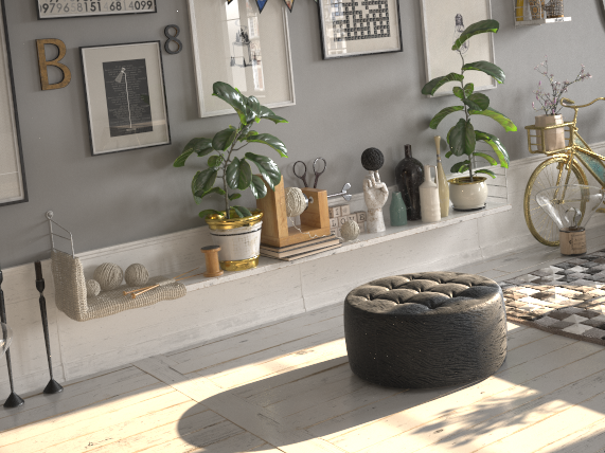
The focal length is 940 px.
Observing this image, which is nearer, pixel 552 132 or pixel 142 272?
pixel 142 272

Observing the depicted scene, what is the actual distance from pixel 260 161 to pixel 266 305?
0.89 m

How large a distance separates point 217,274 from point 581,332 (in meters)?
1.78

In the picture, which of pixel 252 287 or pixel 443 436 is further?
pixel 252 287

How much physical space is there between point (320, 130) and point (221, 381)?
159 cm

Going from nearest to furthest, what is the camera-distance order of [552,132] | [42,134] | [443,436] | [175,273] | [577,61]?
[443,436], [42,134], [175,273], [552,132], [577,61]

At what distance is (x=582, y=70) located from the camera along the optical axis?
20.0ft

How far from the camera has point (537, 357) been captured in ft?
14.0

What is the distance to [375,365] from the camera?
4.07 metres

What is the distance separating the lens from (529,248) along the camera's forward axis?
20.5 ft

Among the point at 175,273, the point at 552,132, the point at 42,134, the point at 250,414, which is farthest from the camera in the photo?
the point at 552,132

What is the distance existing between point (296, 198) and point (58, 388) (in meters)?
1.47

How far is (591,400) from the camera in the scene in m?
3.75

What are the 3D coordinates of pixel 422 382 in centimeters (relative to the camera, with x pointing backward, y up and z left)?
(-399, -65, -50)

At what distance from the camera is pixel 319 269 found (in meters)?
5.40

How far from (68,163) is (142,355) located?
104 centimetres

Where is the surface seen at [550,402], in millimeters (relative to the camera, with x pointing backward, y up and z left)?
(-3775, -697, -986)

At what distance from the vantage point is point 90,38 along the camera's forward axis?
4505 millimetres

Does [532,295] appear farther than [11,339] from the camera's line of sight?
Yes

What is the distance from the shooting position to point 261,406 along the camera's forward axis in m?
4.06

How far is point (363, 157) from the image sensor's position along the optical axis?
5.29 metres

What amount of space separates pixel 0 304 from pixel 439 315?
1940 mm

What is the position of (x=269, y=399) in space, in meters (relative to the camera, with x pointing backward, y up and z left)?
(-4.13, -0.73, 0.14)
